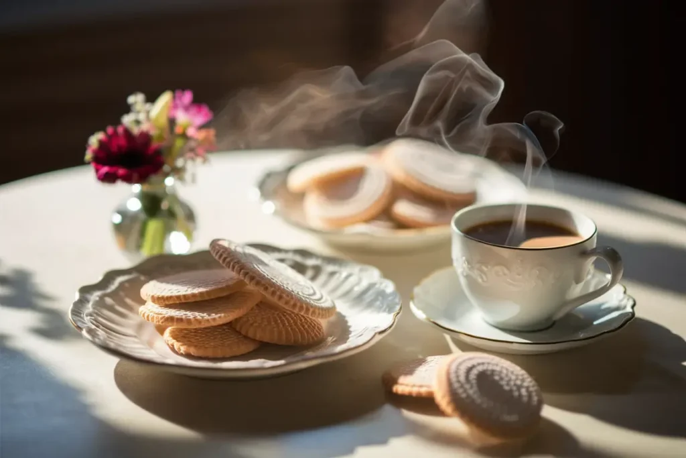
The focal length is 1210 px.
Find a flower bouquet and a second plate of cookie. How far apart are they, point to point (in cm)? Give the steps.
Flower bouquet: pixel (153, 170), depth ≈ 82.2 cm
Second plate of cookie: pixel (228, 315), depth ≈ 68.1 cm
Gap in the image plane ≈ 10.9 cm
Depth gap = 82.2 − 68.1 = 14.1 cm
Distance = √(gap in the image plane² + depth gap²) = √(10.9² + 14.1²) = 17.8 cm
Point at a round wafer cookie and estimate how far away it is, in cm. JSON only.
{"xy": [273, 279], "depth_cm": 69.6}
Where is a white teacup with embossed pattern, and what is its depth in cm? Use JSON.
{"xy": [527, 269], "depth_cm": 71.7}
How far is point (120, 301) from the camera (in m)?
0.750
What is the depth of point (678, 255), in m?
0.867
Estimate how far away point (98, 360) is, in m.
0.717
